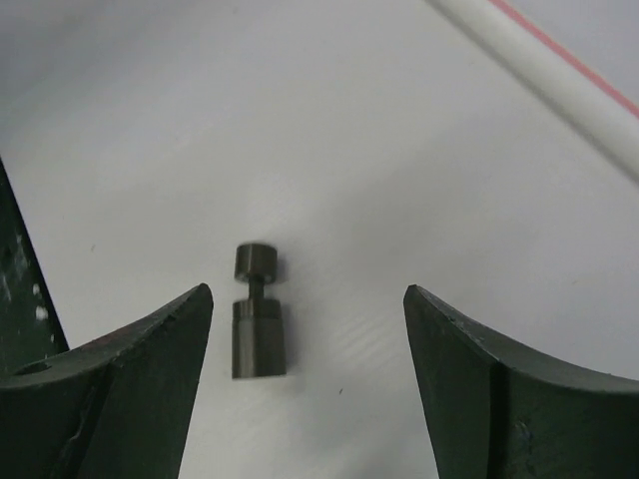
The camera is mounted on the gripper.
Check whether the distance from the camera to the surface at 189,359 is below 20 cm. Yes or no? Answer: Yes
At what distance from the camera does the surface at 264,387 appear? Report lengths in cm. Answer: 21.1 cm
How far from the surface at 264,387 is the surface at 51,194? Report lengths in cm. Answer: 21.6 cm
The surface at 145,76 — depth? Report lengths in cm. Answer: 30.7 cm
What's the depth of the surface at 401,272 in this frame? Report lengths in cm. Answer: 21.7 cm
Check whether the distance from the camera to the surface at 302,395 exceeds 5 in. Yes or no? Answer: Yes
